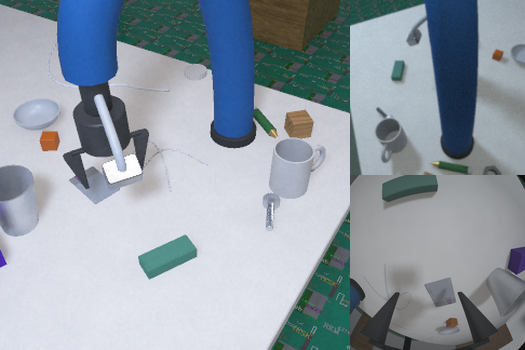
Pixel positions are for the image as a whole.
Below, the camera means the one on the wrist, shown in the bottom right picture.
Gripper needs to face the block located at [408, 186]. What's the shift across and up/down? Give it in millimeters. Digits only. Use signs: + is right and down. Answer: (-27, -152)
From the wrist camera view, how far is the cube located at [451, 322] from the fingertips? Give it in millimeters. Digits only. Answer: 187
In 3D, how far are the fingertips from the card located at [441, 292]? Give it in millimeters. Digits only. Answer: 62
Point the gripper at the bowl located at [449, 331]: going by the camera picture, up or down? Answer: down
